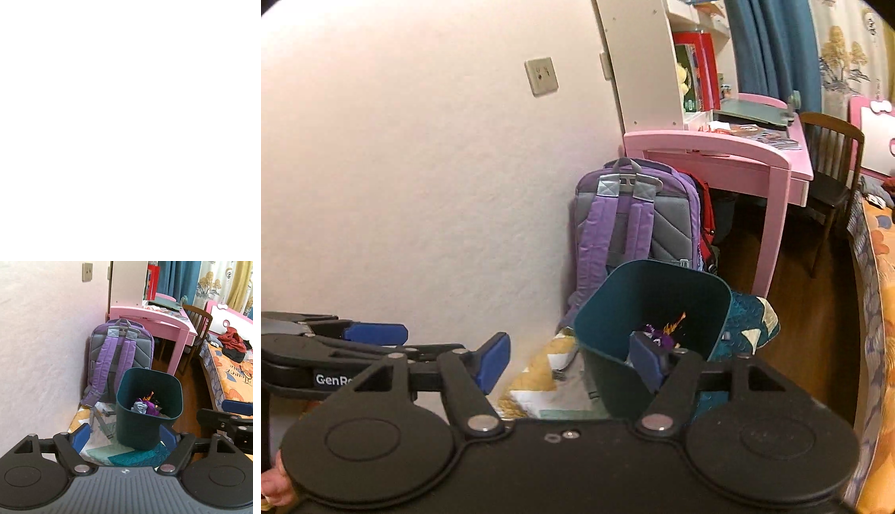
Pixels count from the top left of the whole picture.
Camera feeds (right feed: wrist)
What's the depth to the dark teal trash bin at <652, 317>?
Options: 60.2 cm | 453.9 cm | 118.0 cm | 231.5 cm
60.2 cm
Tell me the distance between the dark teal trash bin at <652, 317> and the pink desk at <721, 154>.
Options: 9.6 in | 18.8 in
18.8 in
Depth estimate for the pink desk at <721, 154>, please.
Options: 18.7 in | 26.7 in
26.7 in
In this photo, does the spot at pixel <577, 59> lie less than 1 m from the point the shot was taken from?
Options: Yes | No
Yes
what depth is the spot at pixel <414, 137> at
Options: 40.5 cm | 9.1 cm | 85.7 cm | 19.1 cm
40.5 cm
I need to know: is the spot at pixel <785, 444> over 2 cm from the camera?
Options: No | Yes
Yes
